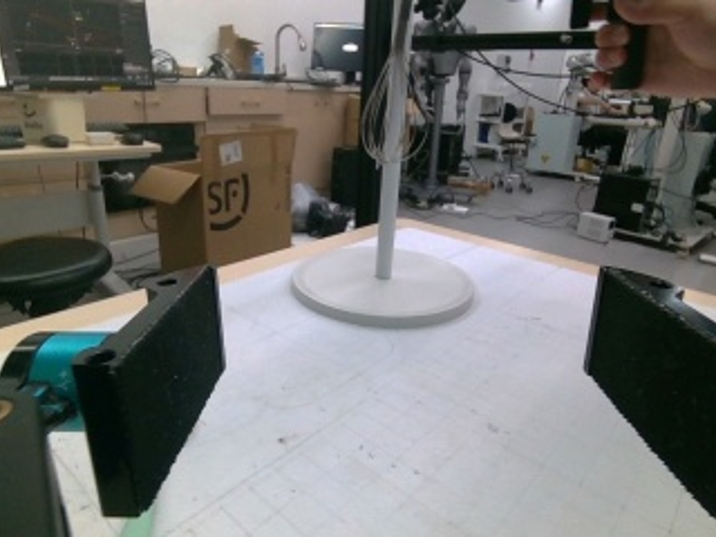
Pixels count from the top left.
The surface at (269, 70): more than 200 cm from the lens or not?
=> yes
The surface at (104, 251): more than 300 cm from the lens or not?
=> no
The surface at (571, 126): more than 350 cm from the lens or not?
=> yes
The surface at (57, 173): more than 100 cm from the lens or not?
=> yes
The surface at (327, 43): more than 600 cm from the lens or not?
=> no
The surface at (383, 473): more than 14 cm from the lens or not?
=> yes
